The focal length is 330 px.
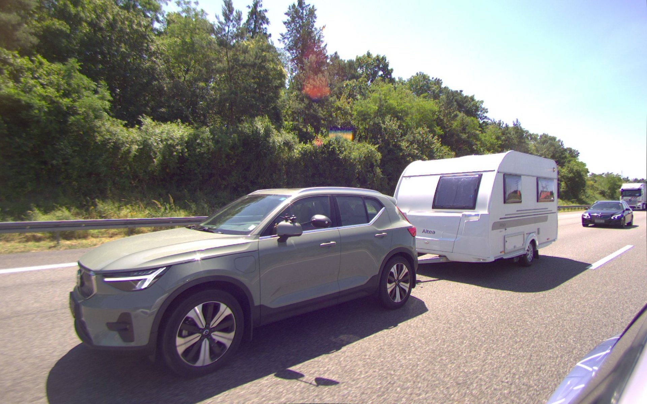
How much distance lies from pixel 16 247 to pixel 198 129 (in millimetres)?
10199

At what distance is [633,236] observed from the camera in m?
13.2

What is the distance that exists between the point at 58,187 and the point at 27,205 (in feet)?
5.11

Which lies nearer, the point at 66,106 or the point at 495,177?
the point at 495,177

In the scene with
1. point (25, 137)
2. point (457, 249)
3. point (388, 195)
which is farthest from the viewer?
point (25, 137)

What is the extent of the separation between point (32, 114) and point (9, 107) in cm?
138

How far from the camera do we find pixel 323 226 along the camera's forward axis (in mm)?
3658

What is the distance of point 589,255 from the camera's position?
8.89 meters

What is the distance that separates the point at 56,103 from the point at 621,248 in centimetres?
2088

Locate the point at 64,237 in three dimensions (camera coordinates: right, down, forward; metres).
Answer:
(-9.03, 1.35, 11.85)

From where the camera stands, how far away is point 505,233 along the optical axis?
6483 mm

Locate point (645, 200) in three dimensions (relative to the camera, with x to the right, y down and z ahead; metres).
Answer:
(47.47, 0.33, 48.66)

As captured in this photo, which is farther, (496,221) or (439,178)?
(439,178)

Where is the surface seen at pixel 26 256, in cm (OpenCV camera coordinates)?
(-742, 143, 848)

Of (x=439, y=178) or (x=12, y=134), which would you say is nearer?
(x=439, y=178)

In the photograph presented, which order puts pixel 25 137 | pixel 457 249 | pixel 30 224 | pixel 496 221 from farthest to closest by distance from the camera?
pixel 25 137 > pixel 30 224 > pixel 457 249 > pixel 496 221

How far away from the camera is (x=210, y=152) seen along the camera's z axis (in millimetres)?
18047

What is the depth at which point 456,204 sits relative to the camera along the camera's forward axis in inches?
314

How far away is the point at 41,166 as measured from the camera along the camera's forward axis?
1382 cm

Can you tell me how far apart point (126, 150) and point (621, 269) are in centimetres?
1788

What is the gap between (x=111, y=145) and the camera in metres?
14.9

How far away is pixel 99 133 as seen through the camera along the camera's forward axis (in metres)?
14.8

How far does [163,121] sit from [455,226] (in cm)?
1825
